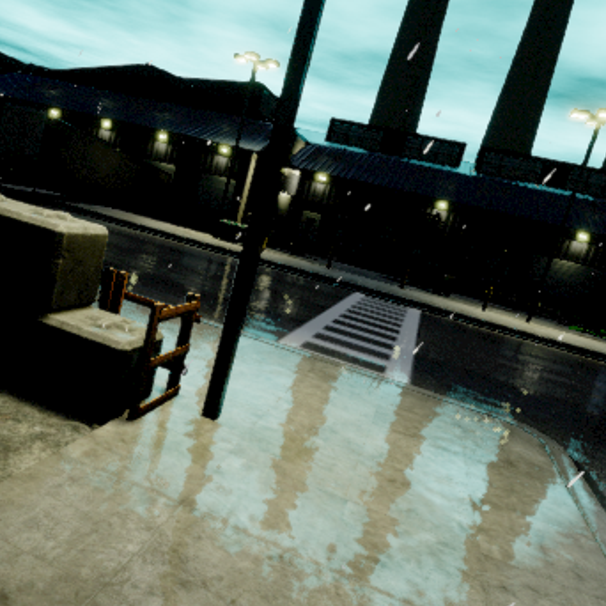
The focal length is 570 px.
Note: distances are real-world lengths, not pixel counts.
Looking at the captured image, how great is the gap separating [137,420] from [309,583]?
2.65 metres

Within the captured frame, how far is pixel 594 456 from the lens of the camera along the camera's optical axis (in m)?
10.6

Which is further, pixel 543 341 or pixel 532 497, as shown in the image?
pixel 543 341

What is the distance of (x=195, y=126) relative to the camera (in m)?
37.1

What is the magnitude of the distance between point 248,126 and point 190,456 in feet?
118

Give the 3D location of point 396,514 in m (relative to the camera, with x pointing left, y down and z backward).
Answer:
(-0.86, 2.04, -5.61)

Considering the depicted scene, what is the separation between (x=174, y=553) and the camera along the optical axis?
13.0 ft

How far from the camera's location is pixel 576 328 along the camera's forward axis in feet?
111

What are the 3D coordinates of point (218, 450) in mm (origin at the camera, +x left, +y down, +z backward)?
(896, 1532, -5783)

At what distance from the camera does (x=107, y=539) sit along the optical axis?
12.7 feet

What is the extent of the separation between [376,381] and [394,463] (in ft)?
11.5

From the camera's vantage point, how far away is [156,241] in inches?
985

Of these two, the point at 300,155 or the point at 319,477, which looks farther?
the point at 300,155

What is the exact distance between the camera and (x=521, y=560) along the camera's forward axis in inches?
216

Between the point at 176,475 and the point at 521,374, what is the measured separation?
13444 millimetres

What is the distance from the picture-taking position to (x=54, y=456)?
4699 millimetres

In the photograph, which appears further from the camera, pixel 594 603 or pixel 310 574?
pixel 594 603

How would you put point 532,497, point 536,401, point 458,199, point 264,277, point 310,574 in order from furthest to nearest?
point 458,199
point 264,277
point 536,401
point 532,497
point 310,574

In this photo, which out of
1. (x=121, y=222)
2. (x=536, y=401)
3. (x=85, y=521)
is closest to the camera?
(x=85, y=521)

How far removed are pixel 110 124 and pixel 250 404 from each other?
41042 mm

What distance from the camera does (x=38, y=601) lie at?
10.3 feet

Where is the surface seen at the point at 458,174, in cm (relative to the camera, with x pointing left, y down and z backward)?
(-1091, -933, -4344)

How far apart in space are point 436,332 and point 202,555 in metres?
17.0
